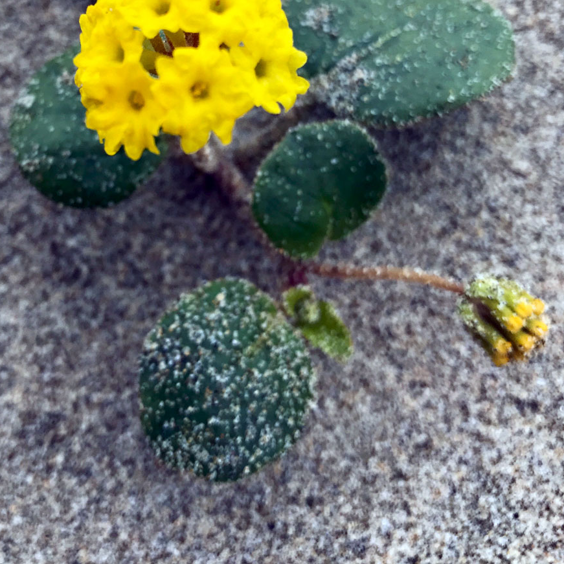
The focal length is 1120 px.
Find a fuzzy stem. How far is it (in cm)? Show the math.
Pixel: (381, 275)
Endpoints: (300, 265), (463, 285)
Size in the image = sqrt((463 - 300)^2 + (285 - 265)^2) = 164 px
True size: about 2.2 cm
Distance from the camera = focal length * true size / size in the image = 1120 * 2.2 / 164 = 15.0 cm
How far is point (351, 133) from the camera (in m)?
0.150
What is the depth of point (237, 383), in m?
0.143
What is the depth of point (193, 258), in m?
0.162
